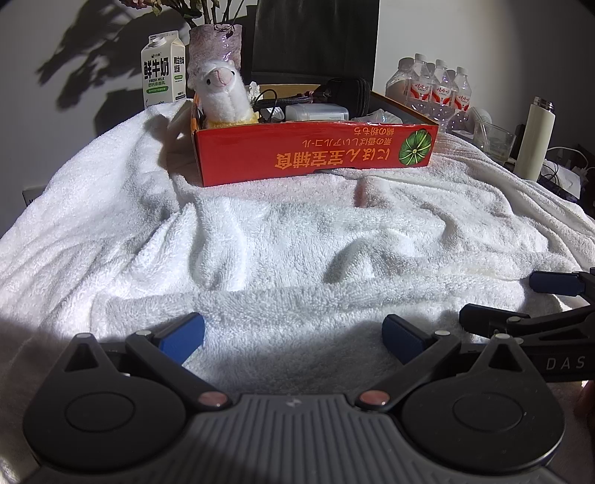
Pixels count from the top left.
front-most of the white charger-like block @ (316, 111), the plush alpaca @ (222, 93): The plush alpaca.
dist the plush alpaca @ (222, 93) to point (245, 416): 28.4 centimeters.
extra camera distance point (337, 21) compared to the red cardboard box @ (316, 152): 10.6 centimeters.
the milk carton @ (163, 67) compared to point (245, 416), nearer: Point (245, 416).
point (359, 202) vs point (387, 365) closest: Point (387, 365).
